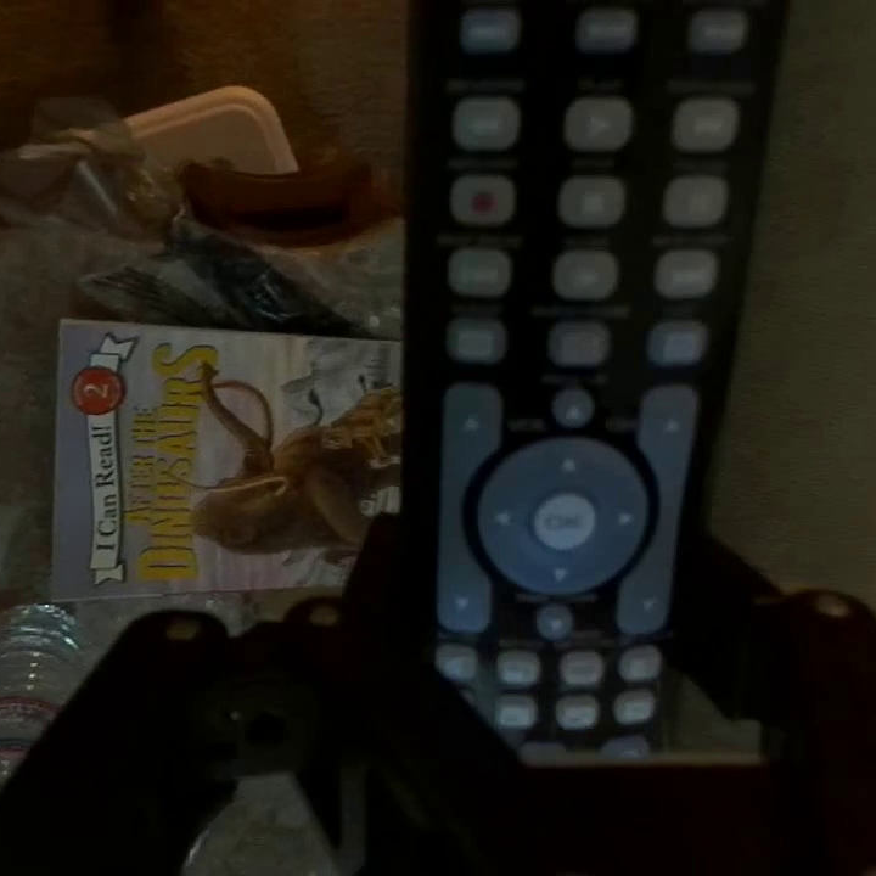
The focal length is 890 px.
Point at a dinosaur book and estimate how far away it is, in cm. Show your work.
Position in the image: (223, 427)
Edge pixels: (222, 590), (232, 331)
Size in the image = sqrt((232 - 222)^2 + (590 - 331)^2) = 259 px
Actual size: about 15.4 cm
Distance = focal length * actual size / size in the image = 890 * 15.4 / 259 = 52.9 cm
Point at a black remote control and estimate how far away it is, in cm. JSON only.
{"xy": [590, 105], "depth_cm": 11.6}
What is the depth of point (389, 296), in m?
0.509
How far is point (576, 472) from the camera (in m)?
0.134
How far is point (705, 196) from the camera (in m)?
0.120
